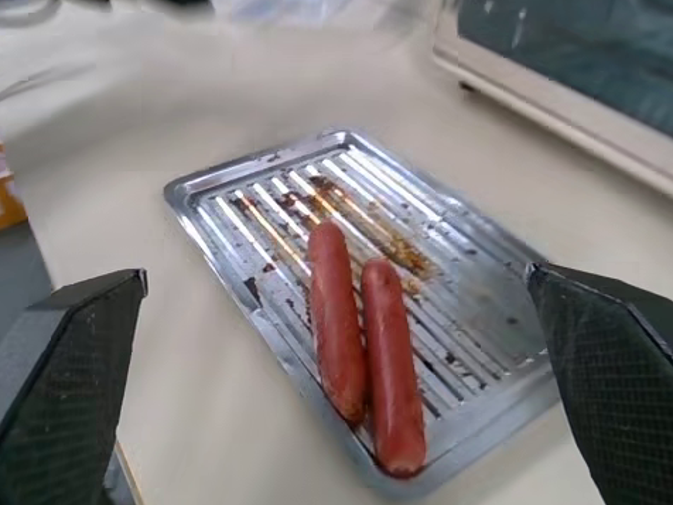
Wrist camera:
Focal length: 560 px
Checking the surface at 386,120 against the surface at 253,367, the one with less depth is the surface at 253,367.
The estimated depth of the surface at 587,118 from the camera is 34 centimetres.
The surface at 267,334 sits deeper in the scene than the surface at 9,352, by 19 centimetres.
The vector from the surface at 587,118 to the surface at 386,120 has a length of 14 centimetres.
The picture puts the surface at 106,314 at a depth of 8 centimetres.
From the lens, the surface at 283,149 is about 37 centimetres away.
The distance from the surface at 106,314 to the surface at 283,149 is 30 centimetres.
